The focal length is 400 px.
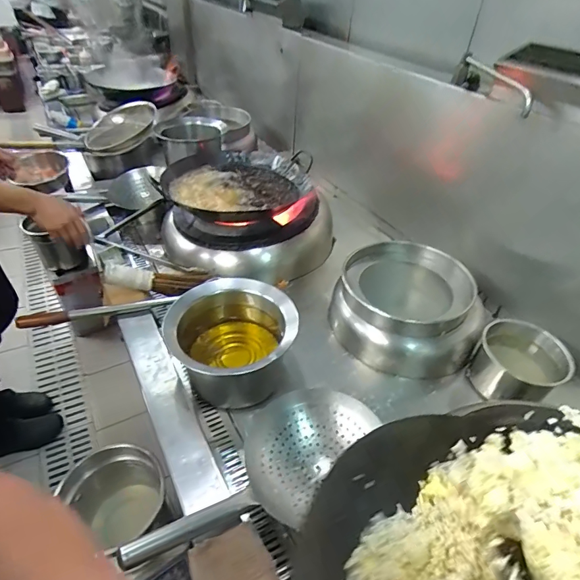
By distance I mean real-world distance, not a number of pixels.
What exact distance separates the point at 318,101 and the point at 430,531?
155.5 centimetres

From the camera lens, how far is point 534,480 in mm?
464

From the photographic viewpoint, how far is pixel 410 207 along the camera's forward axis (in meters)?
1.367

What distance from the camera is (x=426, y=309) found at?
1.053 metres

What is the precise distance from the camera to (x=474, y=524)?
505 millimetres

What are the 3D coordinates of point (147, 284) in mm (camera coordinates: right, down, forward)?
(-365, -13, 1022)

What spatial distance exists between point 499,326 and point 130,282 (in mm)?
880

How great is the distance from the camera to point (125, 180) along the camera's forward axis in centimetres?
144.5

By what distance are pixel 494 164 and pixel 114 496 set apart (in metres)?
1.269

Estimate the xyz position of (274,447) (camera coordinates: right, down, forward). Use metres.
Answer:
(-0.029, 0.292, 0.743)

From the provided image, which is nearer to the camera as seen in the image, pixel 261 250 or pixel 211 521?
pixel 211 521

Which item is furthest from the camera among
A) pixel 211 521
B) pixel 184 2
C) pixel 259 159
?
pixel 184 2

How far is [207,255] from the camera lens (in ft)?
3.839

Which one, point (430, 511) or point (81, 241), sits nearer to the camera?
point (430, 511)

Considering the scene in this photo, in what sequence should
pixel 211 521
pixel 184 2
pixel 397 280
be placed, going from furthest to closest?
pixel 184 2 > pixel 397 280 > pixel 211 521

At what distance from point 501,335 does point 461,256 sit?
384mm

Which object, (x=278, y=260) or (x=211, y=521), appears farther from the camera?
(x=278, y=260)

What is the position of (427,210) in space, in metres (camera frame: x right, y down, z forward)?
(0.443, -0.256, 1.317)

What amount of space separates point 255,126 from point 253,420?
58.87 inches

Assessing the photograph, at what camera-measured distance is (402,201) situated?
54.81 inches

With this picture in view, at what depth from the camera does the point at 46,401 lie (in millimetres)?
1588

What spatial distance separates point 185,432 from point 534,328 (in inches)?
29.55

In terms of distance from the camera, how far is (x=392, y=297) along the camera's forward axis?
1.071 m
